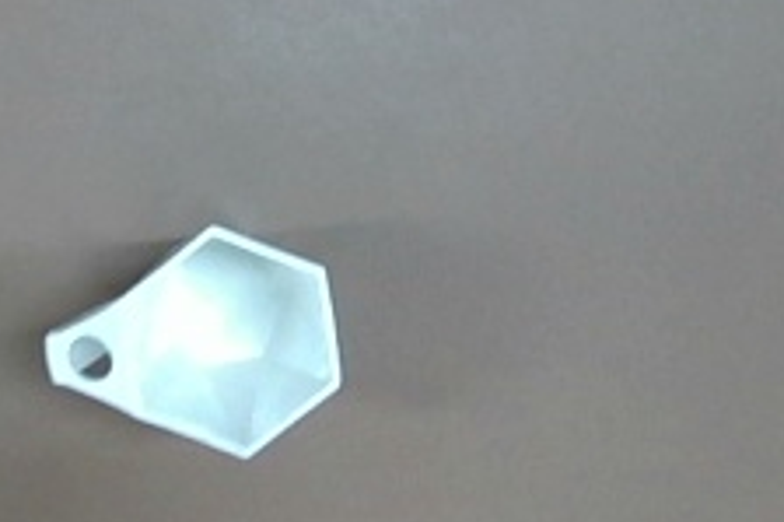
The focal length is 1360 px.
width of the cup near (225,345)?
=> The breadth of the cup near (225,345) is about 10.2 centimetres.
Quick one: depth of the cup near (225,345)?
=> The distance from the camera to the cup near (225,345) is 59.3 centimetres.
